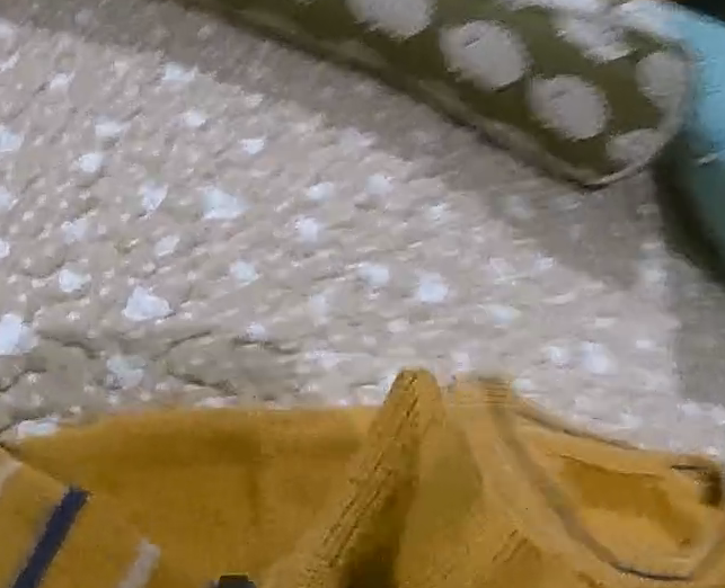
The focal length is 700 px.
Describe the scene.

A mustard-yellow garment lies along the bottom of a beige, textured fabric surface with white specks. At the top is an olive-green cushion-like item with pale spots, and something light blue sits at the right edge. The image is somewhat blurry.

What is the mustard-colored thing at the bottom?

It appears to be a piece of clothing, such as a shirt or sweater.

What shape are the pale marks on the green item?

Roundish spots

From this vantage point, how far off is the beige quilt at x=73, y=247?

241 millimetres

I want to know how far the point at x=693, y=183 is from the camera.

422 millimetres

